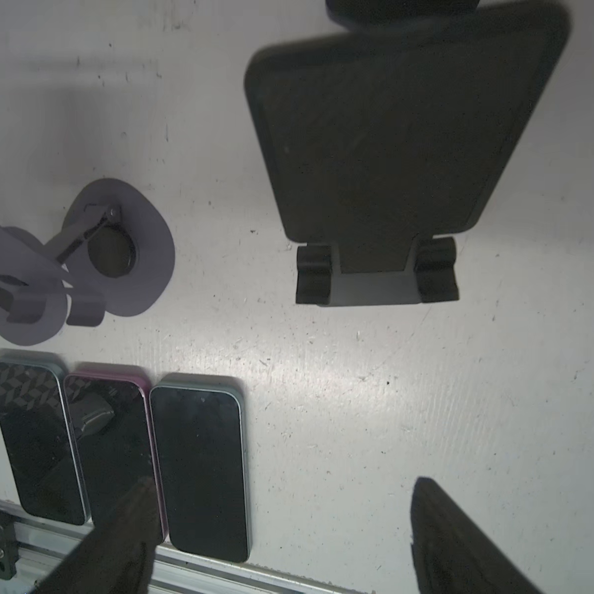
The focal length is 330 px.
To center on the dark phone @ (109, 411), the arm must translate left.
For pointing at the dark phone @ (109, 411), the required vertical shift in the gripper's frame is down.
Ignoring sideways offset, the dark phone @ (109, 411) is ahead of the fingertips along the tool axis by 13.5 cm.
